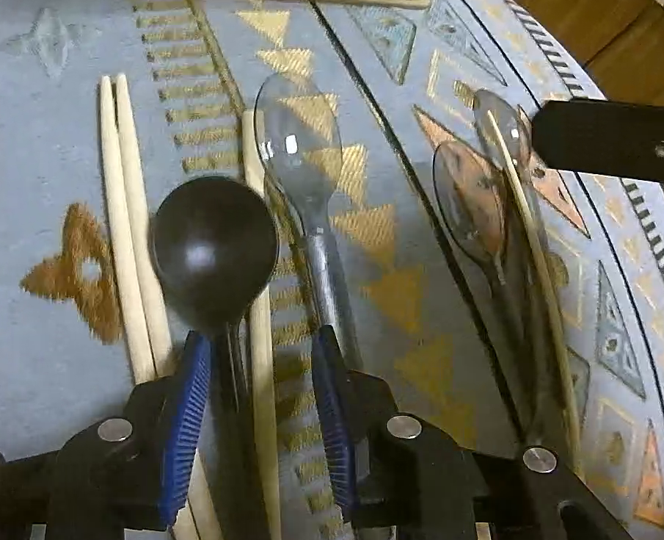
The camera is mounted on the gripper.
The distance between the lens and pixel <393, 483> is 7.1 centimetres.
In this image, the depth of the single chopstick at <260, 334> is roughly 13.4 centimetres.
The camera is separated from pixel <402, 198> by 17.7 centimetres.
